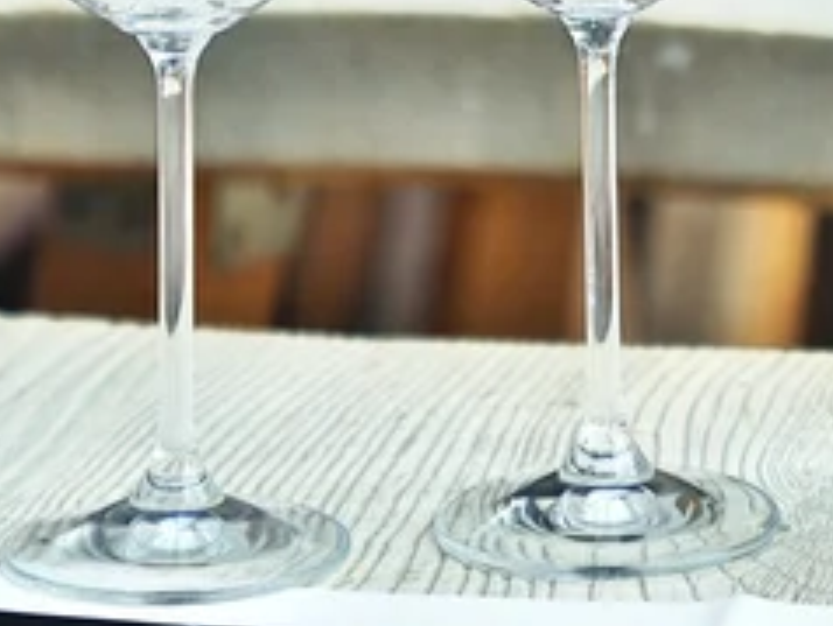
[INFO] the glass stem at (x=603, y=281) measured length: 0.10 m
